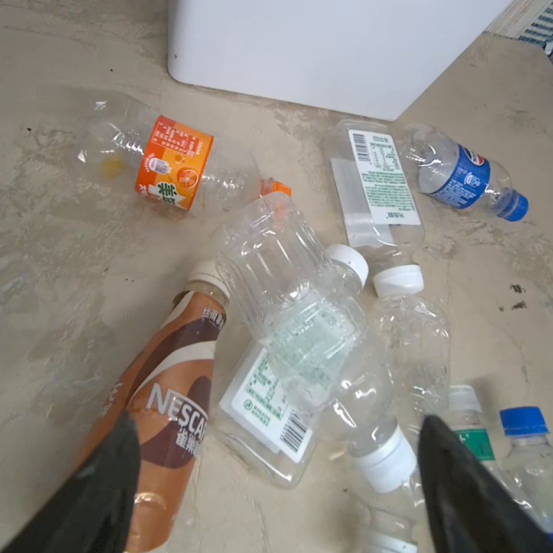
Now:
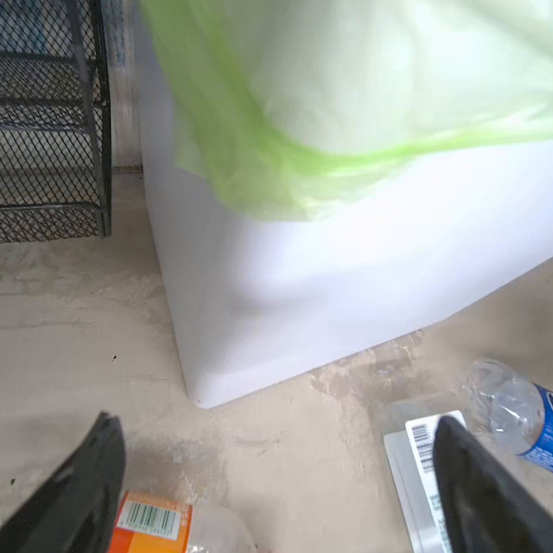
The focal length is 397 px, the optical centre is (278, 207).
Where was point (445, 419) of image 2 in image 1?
on the gripper
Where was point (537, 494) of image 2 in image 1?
[447, 229]
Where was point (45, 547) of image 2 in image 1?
on the gripper
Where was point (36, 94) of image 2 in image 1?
out of view
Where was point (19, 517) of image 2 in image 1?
on the gripper
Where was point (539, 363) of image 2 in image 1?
hidden
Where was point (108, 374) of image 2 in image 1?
[107, 80]
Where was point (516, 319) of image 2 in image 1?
[448, 127]
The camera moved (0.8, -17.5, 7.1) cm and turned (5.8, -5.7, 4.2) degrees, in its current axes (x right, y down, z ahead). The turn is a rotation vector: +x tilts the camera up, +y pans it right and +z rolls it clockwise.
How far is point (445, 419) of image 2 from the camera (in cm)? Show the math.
Same point in image 1: it moves with the camera, so can't triangulate
Estimated depth ≈ 9.0 cm
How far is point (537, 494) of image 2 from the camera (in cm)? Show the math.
Same point in image 1: (447, 229)
Lens distortion: small, but non-square pixels can throw off triangulation
Estimated depth ≈ 33.1 cm
